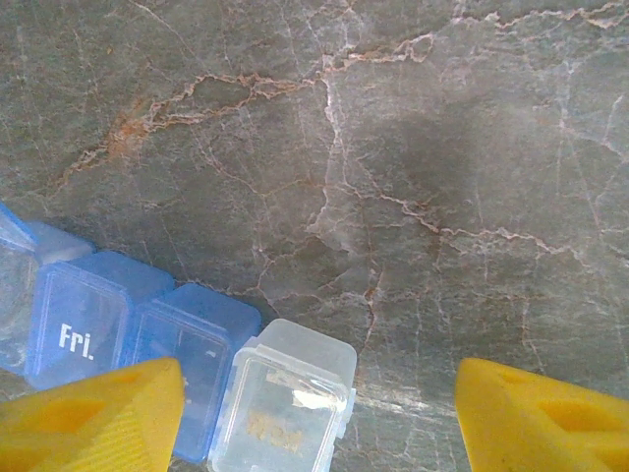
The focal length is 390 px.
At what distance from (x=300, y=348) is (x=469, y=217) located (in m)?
0.053

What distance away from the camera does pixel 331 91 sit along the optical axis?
0.097 metres

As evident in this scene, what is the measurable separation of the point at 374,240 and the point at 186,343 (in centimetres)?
5.4

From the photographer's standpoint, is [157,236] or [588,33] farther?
[157,236]

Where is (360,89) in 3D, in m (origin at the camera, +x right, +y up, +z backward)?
(0.010, 0.036, -0.095)

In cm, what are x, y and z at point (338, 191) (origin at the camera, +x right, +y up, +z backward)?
(0.5, 1.1, -10.1)

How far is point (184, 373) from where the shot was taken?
0.312 ft

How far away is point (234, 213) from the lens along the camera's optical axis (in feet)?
0.357

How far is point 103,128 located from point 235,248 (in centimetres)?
5.4

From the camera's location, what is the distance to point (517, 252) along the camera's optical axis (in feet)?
0.307

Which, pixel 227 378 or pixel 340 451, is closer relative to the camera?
pixel 227 378

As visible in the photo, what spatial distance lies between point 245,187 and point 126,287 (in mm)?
41

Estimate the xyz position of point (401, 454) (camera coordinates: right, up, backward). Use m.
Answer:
(0.024, -0.064, -0.110)

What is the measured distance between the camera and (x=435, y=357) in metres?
0.103

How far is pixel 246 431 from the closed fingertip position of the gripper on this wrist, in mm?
23

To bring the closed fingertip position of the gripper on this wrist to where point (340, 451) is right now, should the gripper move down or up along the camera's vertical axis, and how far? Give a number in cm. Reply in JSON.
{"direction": "down", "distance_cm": 3.0}

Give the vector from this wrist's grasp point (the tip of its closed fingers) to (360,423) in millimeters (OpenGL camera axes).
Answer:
(12, -20, -18)

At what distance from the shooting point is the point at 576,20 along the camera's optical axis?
0.083 metres

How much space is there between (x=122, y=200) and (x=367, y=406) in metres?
0.095

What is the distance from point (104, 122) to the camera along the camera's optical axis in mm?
113

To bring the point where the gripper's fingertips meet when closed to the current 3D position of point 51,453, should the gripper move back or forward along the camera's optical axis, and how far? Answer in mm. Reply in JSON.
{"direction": "back", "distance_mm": 38}

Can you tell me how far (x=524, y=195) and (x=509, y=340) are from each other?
37 mm

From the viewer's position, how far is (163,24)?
0.342 ft

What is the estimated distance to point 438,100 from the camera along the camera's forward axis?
92 mm

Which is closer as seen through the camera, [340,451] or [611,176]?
[611,176]
